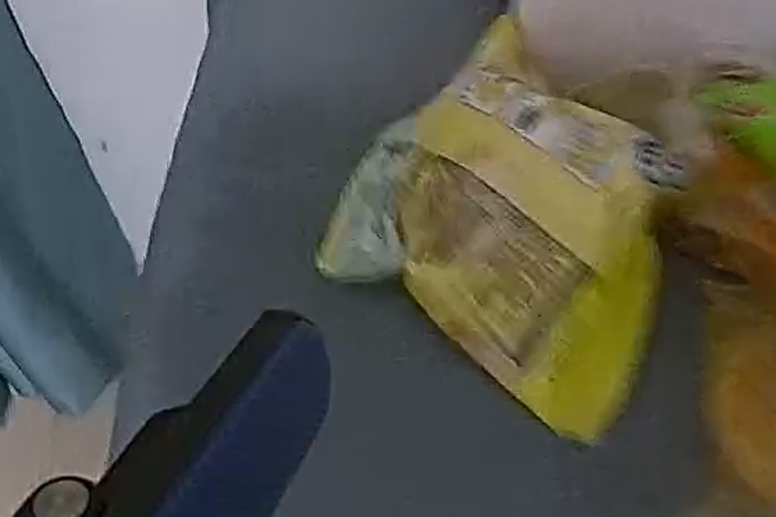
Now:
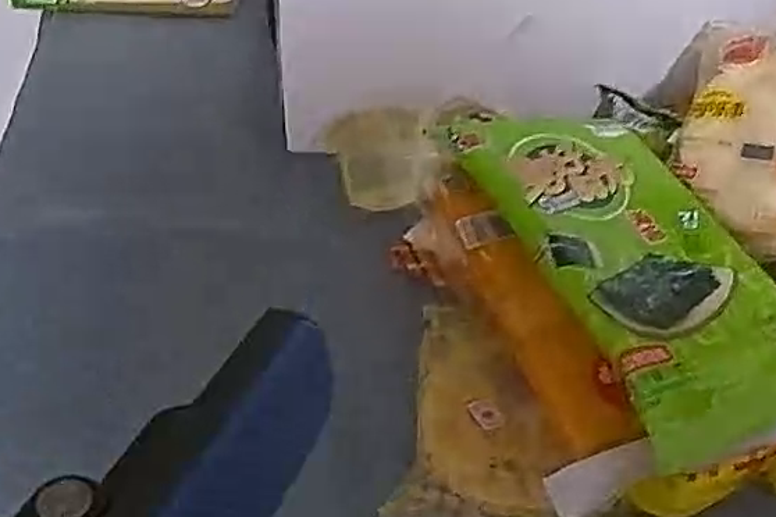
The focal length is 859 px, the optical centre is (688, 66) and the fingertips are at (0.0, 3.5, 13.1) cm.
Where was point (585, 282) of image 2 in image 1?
out of view
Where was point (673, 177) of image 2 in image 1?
out of view
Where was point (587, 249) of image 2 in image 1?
out of view
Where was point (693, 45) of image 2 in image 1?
out of view
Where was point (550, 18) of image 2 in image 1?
out of view
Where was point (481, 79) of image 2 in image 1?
[743, 35]
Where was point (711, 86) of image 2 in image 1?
out of view
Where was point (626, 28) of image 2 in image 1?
out of view
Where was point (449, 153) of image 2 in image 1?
[720, 122]
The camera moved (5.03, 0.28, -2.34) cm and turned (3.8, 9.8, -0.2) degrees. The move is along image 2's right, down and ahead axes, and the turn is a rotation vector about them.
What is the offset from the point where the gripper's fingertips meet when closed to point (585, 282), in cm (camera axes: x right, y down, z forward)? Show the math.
Match in image 1: out of view, so can't triangulate
Depth by eye ~ 24.3 cm
Right of the camera ~ -3.0 cm
Down from the camera ~ 6.3 cm
From the fingertips = (right, down, depth) - fingertips = (-3.0, 6.3, 24.3) - (0.0, 3.5, 13.1) = (-3.0, 2.8, 11.2) cm
If I closed now, would that point be between the fingertips? no
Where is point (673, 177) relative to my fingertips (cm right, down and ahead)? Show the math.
Match in image 1: out of view, so can't triangulate
Depth by eye ~ 29.8 cm
Right of the camera = (x - centre x) * depth / focal length = (673 - 688) * 29.8 / 859 = -0.5 cm
Down from the camera = (y - centre y) * depth / focal length = (177 - 66) * 29.8 / 859 = 3.9 cm
From the fingertips = (right, down, depth) - fingertips = (-0.5, 3.9, 29.8) - (0.0, 3.5, 13.1) = (-0.5, 0.4, 16.7) cm
If I closed now, would that point be between the fingertips? no
